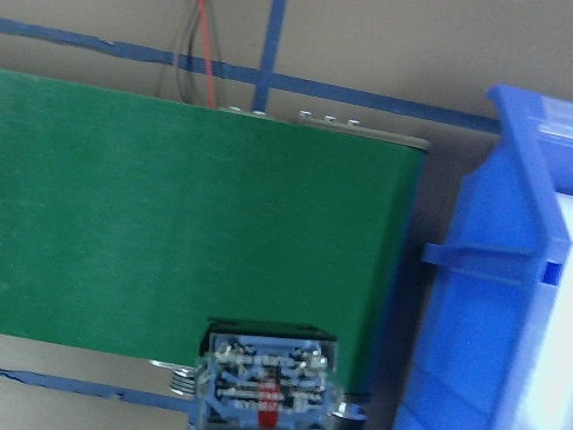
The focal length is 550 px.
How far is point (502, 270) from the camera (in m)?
0.284
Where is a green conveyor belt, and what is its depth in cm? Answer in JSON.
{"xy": [8, 203], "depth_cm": 31.6}
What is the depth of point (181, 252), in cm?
32.0
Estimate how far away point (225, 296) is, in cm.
32.2
